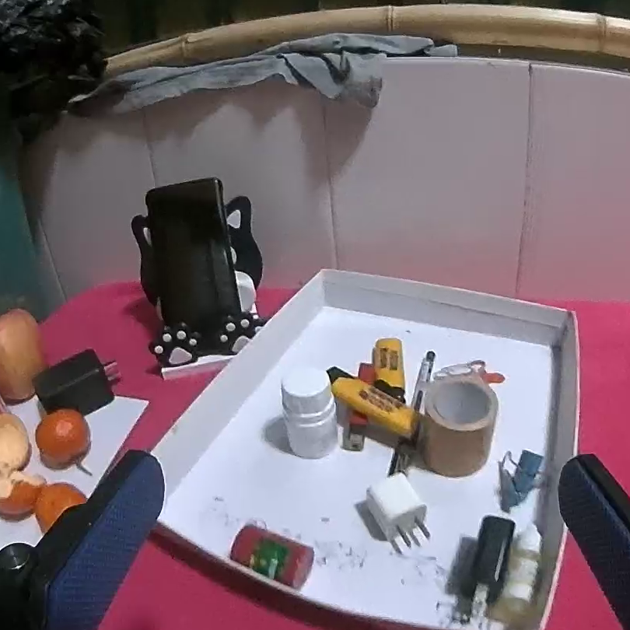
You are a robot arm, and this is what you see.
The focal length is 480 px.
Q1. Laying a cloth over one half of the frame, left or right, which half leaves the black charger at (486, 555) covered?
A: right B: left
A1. A

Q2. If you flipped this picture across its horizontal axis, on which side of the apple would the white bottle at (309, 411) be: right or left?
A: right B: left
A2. A

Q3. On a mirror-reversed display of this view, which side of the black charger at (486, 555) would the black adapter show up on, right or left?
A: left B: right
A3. B

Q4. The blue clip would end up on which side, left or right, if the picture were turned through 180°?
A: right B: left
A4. B

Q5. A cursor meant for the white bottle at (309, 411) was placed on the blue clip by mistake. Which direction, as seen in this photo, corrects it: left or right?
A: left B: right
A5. A

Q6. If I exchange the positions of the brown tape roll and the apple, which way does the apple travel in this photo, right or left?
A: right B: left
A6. A

